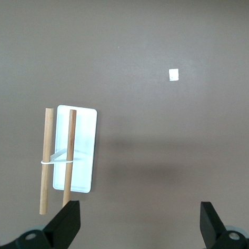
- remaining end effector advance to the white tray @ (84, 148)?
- 15.7 inches
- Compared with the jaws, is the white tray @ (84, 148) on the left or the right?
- left
